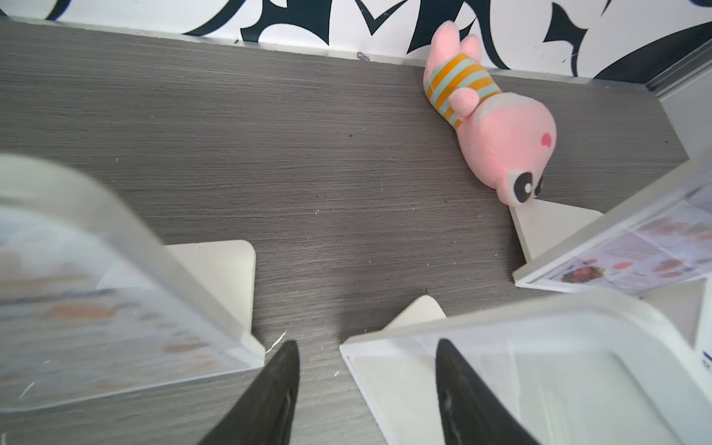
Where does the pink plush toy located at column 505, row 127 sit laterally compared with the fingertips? right 14.7 cm
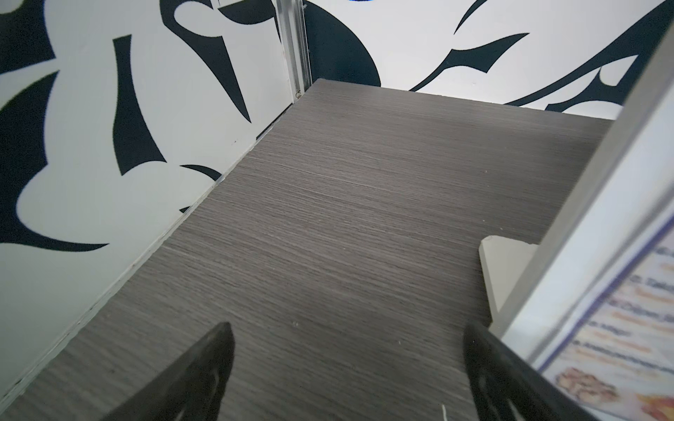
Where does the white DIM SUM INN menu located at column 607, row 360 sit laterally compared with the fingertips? right 10.9 cm
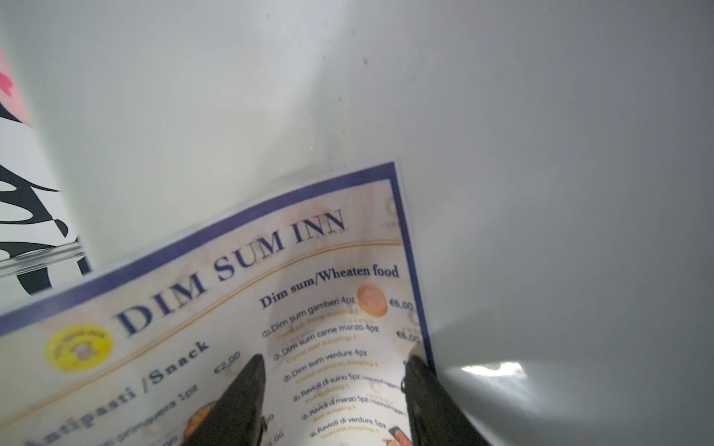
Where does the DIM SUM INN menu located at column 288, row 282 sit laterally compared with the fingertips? left 2.2 cm
